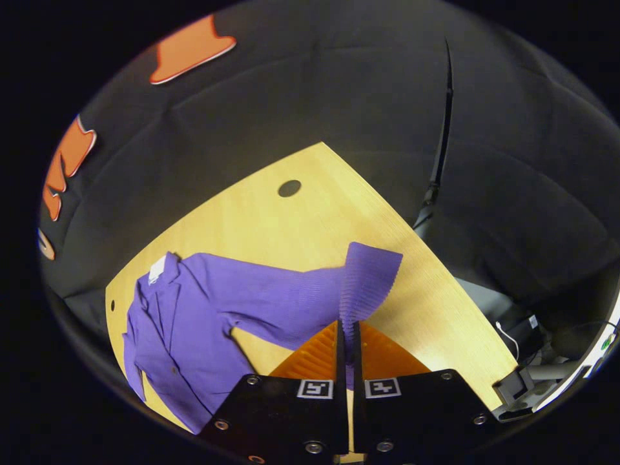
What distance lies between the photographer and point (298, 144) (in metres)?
0.506

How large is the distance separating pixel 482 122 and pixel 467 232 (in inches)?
20.88

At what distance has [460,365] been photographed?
155 mm

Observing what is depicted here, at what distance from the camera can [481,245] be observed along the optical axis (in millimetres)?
643

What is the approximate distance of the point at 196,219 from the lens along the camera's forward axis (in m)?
0.504

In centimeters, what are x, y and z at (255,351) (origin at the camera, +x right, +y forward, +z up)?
(-8.8, 25.4, -19.6)

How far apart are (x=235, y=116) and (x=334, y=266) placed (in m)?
0.389

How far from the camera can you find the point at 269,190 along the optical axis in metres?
0.464

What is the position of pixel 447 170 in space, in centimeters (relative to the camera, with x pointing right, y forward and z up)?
(47.4, 59.1, 25.7)

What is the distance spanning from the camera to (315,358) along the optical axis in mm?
91

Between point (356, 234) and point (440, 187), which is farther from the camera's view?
point (440, 187)

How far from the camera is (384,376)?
68 millimetres

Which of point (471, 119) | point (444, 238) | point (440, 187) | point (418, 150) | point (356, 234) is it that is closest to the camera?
point (356, 234)

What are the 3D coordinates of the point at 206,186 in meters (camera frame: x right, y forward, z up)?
(-0.276, 0.489, 0.137)

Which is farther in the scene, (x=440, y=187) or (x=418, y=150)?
(x=440, y=187)

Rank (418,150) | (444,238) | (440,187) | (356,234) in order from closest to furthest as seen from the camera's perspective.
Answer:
(356,234) < (418,150) < (440,187) < (444,238)

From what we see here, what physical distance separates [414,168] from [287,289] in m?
0.585

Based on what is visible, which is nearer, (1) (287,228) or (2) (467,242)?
(1) (287,228)

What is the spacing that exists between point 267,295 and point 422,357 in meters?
0.240

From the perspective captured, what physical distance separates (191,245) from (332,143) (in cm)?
46.7

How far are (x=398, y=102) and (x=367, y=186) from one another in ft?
0.960

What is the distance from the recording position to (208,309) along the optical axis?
316 millimetres

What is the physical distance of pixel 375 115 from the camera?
43.7cm
